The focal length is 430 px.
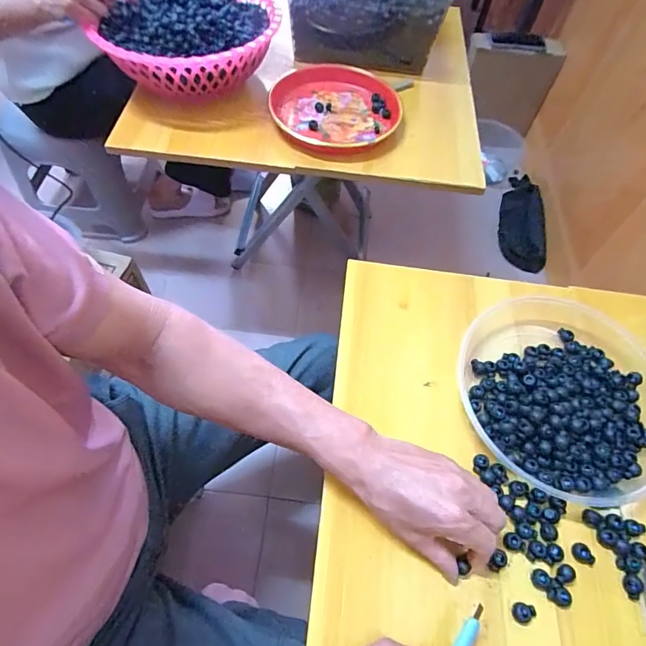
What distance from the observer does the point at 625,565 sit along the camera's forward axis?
1.305 ft

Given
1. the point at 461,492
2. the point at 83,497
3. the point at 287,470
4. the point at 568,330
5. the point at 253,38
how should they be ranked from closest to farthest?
the point at 83,497, the point at 461,492, the point at 568,330, the point at 253,38, the point at 287,470

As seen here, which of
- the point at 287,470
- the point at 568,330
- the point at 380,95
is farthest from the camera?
the point at 287,470

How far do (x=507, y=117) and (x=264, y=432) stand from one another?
60.77 inches

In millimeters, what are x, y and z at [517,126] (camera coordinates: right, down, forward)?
(685, -690, 1500)

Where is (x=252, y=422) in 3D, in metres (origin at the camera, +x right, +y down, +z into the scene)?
(-0.062, 0.089, 0.380)

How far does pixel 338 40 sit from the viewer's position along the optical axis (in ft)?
2.679

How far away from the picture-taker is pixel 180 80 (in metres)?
0.657

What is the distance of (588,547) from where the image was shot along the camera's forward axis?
1.328ft

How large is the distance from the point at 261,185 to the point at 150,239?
36.7 centimetres

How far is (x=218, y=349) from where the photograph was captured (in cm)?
37.9

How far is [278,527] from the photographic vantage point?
2.809ft

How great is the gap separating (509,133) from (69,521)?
163.1 cm

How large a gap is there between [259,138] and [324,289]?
22.19 inches

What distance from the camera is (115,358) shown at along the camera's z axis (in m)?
0.371

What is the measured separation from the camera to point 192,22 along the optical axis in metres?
0.673

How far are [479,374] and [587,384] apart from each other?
11.8 cm

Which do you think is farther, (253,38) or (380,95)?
(380,95)

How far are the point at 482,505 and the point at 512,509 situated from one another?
0.258ft

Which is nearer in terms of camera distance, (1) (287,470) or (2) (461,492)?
(2) (461,492)

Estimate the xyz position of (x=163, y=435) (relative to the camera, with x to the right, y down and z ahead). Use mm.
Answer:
(-203, 143, 543)

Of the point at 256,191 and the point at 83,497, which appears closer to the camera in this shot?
the point at 83,497

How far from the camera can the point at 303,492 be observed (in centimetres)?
87.6
